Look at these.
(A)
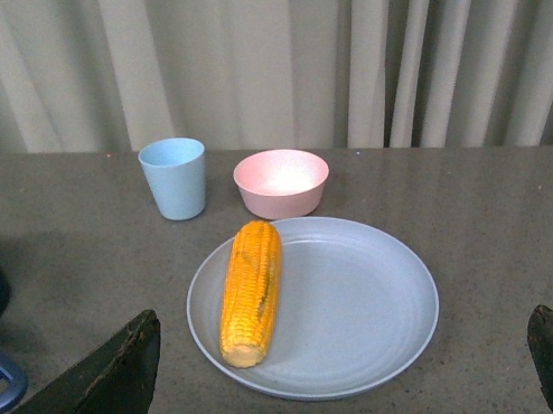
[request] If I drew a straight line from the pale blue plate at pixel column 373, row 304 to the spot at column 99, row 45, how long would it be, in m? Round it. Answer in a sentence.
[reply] Measured point to point, the pale blue plate at pixel column 373, row 304 and the spot at column 99, row 45 are 0.54 m apart.
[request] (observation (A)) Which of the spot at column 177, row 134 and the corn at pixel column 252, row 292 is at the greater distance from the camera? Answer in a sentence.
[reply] Comparing the corn at pixel column 252, row 292 and the spot at column 177, row 134, the more distant object is the spot at column 177, row 134.
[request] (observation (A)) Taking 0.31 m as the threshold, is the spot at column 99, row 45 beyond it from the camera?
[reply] yes
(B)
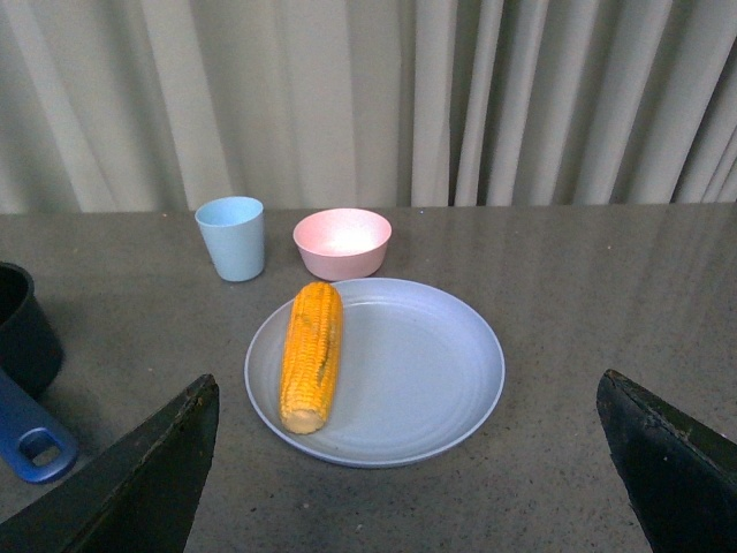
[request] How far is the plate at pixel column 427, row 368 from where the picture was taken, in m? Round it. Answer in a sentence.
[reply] The depth of the plate at pixel column 427, row 368 is 0.42 m.
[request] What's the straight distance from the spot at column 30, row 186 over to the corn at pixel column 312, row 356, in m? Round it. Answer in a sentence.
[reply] The Euclidean distance from the spot at column 30, row 186 to the corn at pixel column 312, row 356 measures 0.63 m.
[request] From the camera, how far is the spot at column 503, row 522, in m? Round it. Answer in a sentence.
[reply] From the viewpoint of this photo, the spot at column 503, row 522 is 0.30 m away.
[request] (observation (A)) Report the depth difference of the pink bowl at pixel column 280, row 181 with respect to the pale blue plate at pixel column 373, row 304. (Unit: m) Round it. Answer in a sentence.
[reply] The pink bowl at pixel column 280, row 181 is more remote from the camera than the pale blue plate at pixel column 373, row 304 by 0.20 m.
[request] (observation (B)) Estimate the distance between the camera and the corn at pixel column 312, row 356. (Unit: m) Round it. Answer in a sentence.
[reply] The z-distance from the camera to the corn at pixel column 312, row 356 is 0.37 m.
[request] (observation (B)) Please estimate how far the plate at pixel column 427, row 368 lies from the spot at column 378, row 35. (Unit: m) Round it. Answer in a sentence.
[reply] distance from the plate at pixel column 427, row 368 to the spot at column 378, row 35 is roughly 0.43 m
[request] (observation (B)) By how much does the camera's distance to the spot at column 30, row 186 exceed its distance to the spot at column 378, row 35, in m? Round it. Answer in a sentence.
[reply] From the viewpoint, the spot at column 30, row 186 is farther than the spot at column 378, row 35 by approximately 0.13 m.
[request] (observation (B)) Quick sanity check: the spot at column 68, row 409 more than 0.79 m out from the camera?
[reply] no
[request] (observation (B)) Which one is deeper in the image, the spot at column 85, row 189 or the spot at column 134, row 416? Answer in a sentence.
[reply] Between the spot at column 85, row 189 and the spot at column 134, row 416, the one that lies farther from the camera is the spot at column 85, row 189.
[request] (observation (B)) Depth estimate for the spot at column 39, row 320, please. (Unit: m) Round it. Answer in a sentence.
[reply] The camera is separated from the spot at column 39, row 320 by 0.41 m.
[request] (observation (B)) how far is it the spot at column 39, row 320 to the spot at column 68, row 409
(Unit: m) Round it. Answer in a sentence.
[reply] The estimated distance from the spot at column 68, row 409 to the spot at column 39, row 320 is 0.09 m.
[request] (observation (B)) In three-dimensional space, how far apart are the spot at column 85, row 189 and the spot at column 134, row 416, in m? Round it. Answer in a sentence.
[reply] Measured in 3D, the distance from the spot at column 85, row 189 to the spot at column 134, row 416 is 0.47 m.
